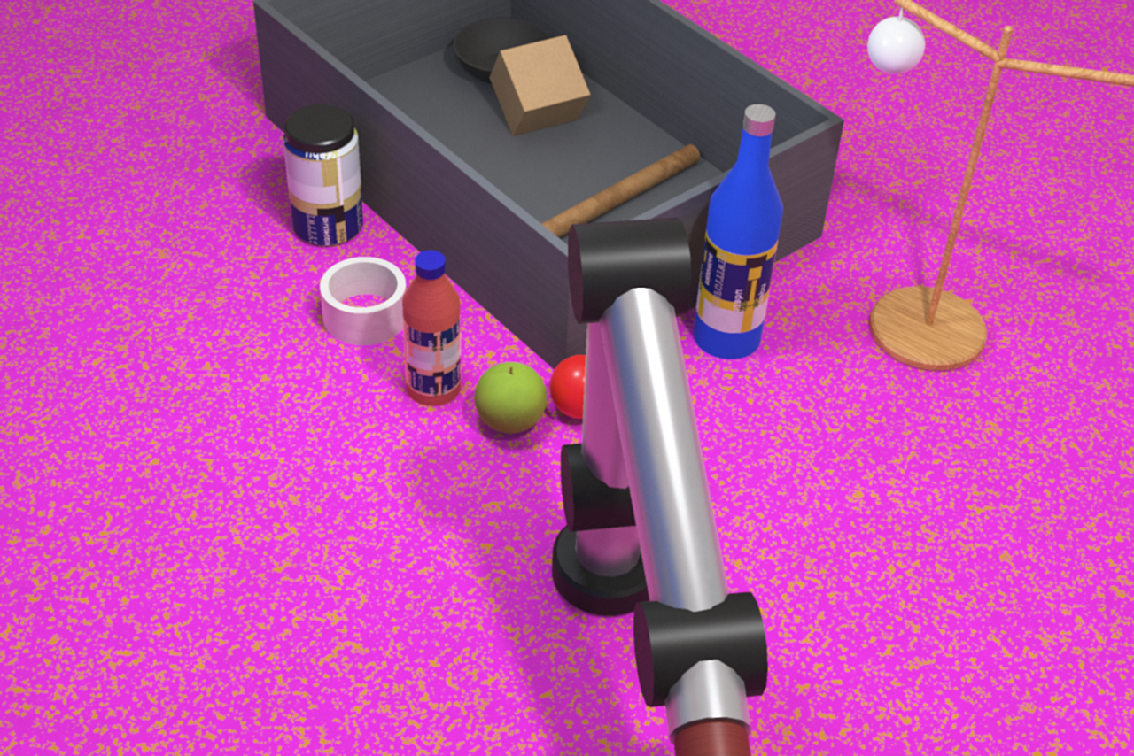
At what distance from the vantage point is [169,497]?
158.3cm

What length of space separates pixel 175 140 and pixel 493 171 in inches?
15.86

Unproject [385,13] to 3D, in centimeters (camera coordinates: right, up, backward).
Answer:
(-23.4, 47.0, -205.9)

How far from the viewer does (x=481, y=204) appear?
1.700 meters

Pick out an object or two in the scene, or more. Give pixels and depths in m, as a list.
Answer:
- bottle (740, 247): 1.643 m
- box (539, 85): 1.976 m

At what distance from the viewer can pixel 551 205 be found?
1.931m

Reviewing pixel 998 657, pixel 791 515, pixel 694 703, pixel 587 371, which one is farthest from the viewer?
pixel 791 515

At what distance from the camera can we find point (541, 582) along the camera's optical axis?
1525 mm

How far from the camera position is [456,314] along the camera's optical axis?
5.308 feet

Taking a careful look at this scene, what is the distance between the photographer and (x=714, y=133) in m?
1.970

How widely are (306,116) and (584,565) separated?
0.638 metres

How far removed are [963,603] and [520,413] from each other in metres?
0.472

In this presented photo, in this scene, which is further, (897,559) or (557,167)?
(557,167)

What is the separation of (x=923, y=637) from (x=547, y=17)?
1040 millimetres

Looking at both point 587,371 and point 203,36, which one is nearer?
point 587,371

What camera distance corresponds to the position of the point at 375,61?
2.094 meters

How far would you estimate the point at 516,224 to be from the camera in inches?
65.31

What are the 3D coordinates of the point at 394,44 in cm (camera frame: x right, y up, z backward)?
(-22.7, 43.9, -210.0)
